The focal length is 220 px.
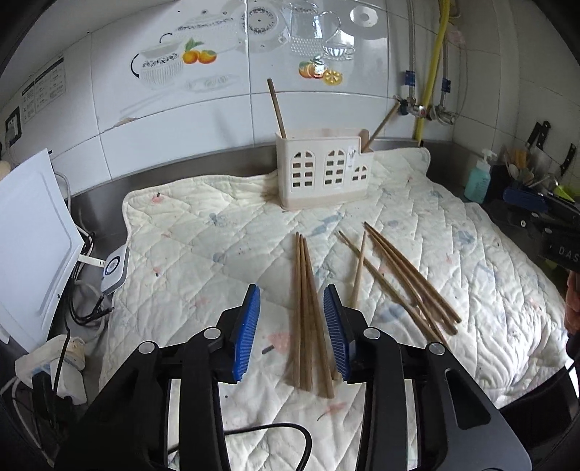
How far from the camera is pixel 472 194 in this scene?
18.72 inches

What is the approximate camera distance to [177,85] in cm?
30.7

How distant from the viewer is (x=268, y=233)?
1.217ft

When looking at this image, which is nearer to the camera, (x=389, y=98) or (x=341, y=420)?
(x=341, y=420)

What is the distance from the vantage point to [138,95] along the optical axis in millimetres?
286

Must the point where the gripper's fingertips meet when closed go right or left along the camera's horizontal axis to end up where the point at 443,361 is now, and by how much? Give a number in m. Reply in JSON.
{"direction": "right", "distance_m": 0.052}

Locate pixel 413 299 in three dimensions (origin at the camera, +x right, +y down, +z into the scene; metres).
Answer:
(0.157, 0.085, 0.250)

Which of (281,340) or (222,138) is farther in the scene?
(222,138)

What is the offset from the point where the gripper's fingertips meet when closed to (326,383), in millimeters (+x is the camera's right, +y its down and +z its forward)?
(33, 107, 47)

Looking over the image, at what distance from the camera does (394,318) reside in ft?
0.761

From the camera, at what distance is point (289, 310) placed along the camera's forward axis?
0.250m

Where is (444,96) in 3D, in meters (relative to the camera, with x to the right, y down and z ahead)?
(0.424, -0.384, 0.423)

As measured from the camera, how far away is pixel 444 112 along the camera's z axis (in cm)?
44.0

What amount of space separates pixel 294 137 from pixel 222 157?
0.143m

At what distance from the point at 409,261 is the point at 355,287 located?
0.105 m

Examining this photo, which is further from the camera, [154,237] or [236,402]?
[154,237]

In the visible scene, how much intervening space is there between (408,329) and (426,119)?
58.3 centimetres

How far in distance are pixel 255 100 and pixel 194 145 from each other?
15.0 cm

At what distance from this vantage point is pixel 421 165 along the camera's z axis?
1.790ft

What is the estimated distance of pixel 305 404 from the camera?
0.161 m

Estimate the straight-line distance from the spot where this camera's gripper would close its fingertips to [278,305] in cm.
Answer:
13.5

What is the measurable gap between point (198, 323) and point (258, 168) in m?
0.314

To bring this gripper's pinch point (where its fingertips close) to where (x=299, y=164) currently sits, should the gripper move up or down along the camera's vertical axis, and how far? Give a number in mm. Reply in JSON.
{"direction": "up", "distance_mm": 156}

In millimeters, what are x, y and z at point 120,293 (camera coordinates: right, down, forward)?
(-260, 90, 256)

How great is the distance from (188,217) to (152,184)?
0.347 feet

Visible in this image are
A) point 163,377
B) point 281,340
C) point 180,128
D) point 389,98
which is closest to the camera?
point 163,377

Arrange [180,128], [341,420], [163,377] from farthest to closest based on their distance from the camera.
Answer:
[180,128], [341,420], [163,377]
